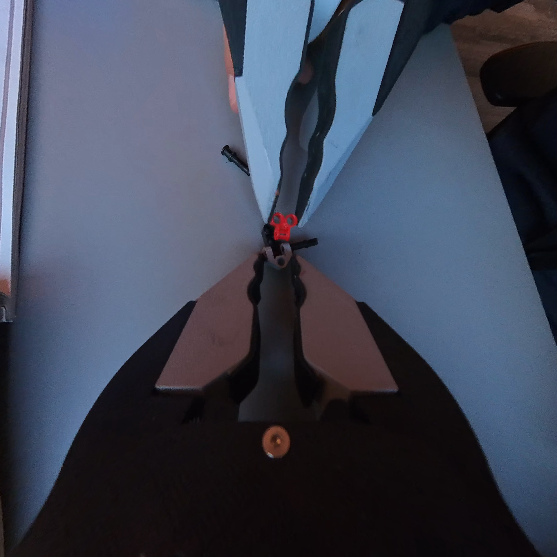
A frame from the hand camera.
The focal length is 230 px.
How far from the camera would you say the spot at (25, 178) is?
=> Roughly 136 mm
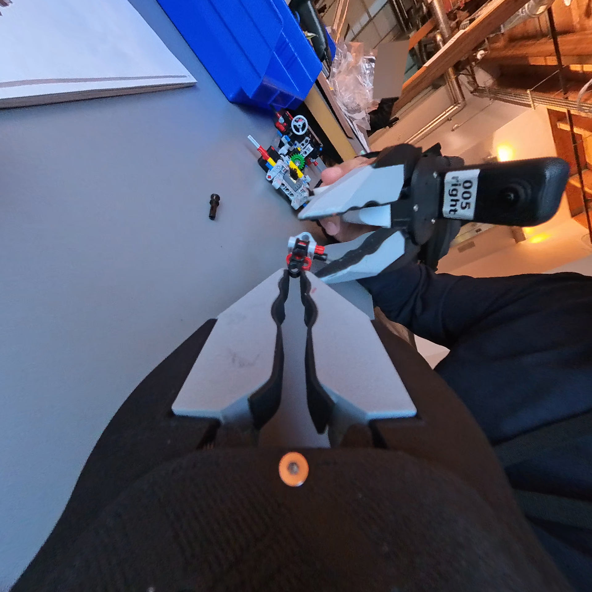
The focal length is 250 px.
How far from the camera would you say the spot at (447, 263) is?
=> Roughly 4963 mm
